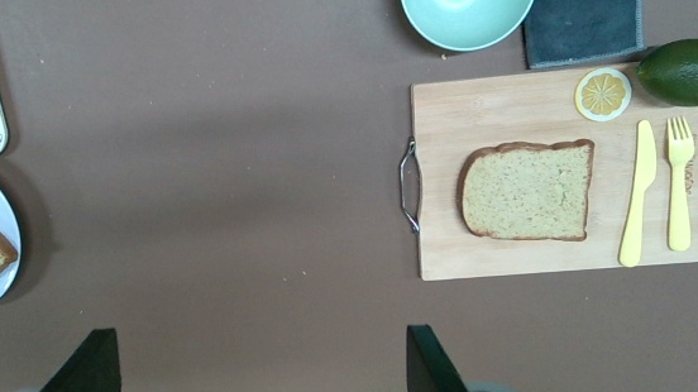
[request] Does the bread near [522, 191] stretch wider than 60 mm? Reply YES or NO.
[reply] YES
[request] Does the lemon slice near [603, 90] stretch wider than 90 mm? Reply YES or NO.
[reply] NO
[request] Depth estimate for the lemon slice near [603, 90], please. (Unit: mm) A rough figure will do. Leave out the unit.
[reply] 529
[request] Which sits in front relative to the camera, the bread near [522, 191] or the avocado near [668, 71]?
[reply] avocado
